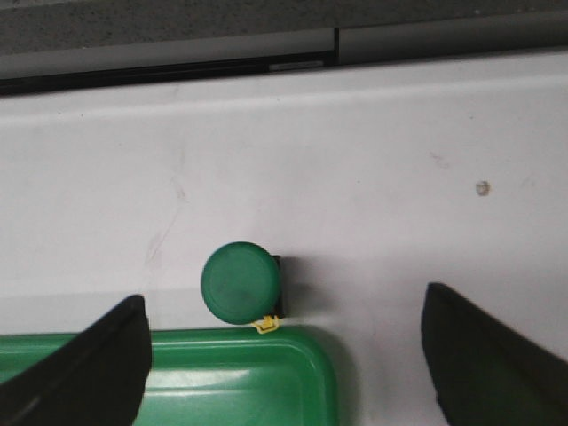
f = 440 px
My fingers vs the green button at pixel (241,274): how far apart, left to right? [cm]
left: 2.2cm
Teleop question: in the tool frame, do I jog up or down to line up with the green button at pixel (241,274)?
down
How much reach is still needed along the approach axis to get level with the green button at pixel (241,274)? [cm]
8.4cm
